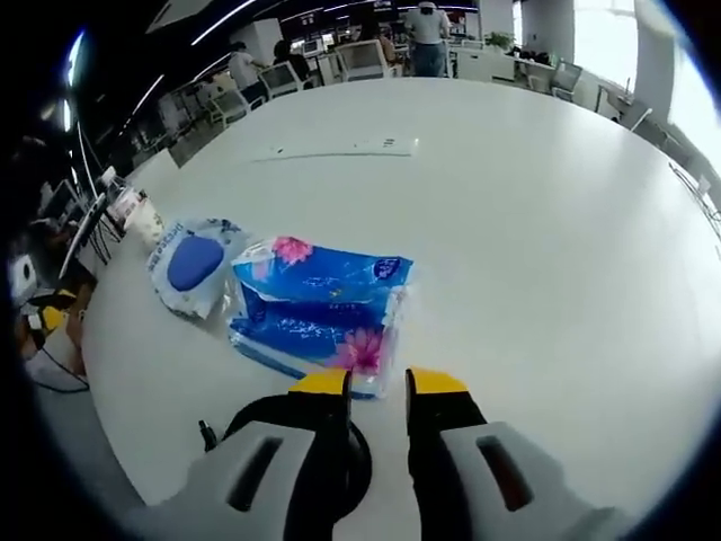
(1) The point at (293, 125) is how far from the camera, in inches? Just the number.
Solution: 17.9
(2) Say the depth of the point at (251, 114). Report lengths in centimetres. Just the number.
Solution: 70.6
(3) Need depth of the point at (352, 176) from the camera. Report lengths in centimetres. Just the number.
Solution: 27.3
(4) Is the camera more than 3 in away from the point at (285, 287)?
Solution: yep
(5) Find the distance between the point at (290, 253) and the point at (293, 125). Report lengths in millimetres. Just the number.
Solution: 414
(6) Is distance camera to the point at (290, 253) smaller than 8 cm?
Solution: nope
